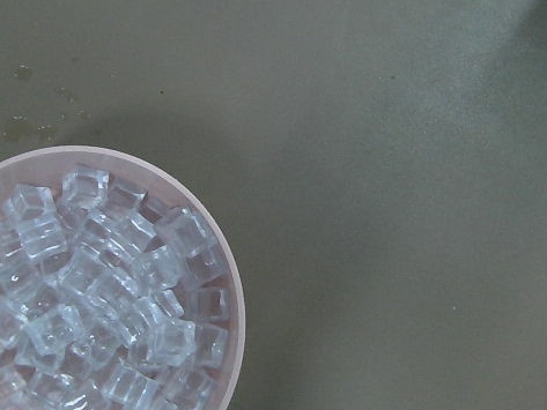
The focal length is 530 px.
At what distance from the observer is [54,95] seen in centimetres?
40.7

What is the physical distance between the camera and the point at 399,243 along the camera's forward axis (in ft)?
1.256

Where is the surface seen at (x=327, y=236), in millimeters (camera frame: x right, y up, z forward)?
(39, -22, 385)

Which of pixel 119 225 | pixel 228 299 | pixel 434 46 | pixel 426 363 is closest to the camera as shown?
pixel 228 299

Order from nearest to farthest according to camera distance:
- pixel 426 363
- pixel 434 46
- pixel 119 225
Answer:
pixel 119 225
pixel 426 363
pixel 434 46

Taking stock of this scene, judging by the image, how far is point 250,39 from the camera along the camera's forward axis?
405 millimetres

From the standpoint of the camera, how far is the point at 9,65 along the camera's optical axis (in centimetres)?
41.2

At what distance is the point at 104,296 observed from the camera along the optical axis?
331 mm

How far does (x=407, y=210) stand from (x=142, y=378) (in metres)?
0.211

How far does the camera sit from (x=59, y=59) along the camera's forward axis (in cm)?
41.0

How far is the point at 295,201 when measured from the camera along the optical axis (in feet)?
1.277

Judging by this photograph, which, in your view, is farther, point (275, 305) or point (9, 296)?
point (275, 305)

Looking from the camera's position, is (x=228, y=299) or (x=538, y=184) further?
(x=538, y=184)

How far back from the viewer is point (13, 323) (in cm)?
32.8

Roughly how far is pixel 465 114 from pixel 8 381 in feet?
1.168

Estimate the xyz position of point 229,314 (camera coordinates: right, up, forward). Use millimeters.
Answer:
(-26, -64, 313)

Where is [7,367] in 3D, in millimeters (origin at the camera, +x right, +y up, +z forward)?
(-165, -101, 330)

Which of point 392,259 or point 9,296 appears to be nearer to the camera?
point 9,296

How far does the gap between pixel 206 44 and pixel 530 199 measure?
0.861 ft

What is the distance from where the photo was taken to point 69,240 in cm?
33.5

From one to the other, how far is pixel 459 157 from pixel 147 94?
236 millimetres

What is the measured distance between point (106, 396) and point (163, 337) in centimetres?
5.0

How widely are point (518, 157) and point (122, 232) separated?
280mm
